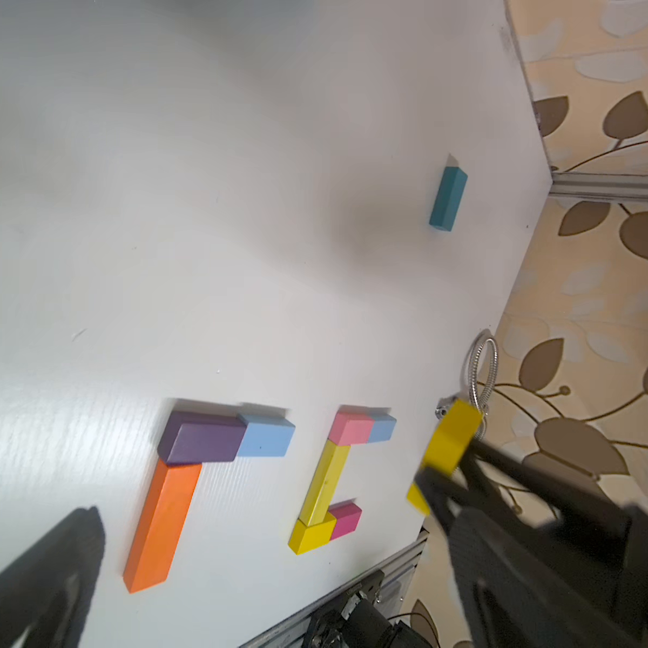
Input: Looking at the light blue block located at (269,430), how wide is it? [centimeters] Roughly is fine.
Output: 3
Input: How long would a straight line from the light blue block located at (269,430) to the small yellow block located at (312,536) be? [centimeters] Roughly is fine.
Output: 18
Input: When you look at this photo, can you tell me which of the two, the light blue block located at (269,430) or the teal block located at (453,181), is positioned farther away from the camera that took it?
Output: teal block
